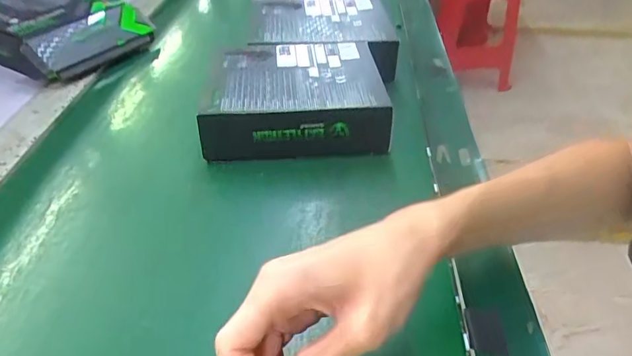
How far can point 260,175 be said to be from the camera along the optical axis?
19.91 inches

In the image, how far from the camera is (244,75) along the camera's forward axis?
0.523 metres

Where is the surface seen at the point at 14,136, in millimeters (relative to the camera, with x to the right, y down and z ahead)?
(-313, -43, 525)

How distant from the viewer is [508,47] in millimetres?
2265

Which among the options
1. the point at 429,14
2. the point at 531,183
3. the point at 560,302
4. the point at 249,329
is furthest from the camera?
the point at 560,302

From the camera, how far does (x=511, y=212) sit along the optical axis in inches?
12.61

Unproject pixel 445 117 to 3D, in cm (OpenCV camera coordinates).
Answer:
(15.7, -7.4, 61.6)

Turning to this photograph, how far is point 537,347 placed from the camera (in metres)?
0.336

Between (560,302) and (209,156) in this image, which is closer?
(209,156)

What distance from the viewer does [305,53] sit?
55.9cm

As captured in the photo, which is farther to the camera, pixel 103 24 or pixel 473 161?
pixel 103 24

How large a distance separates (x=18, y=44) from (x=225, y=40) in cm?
27.7

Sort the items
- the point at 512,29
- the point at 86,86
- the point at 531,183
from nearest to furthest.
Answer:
the point at 531,183, the point at 86,86, the point at 512,29

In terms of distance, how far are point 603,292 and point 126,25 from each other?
122.6cm

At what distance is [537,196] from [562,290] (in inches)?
41.90

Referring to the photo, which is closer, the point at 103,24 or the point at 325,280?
the point at 325,280

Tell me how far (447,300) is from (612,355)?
3.371ft

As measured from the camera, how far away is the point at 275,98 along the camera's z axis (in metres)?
0.483

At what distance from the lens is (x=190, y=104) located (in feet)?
1.567

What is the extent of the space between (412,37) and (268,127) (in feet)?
1.594

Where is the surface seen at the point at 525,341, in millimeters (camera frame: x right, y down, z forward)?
(140, 110, 340)

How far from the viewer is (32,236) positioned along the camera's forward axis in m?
0.412

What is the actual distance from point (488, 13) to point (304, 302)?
7.018ft
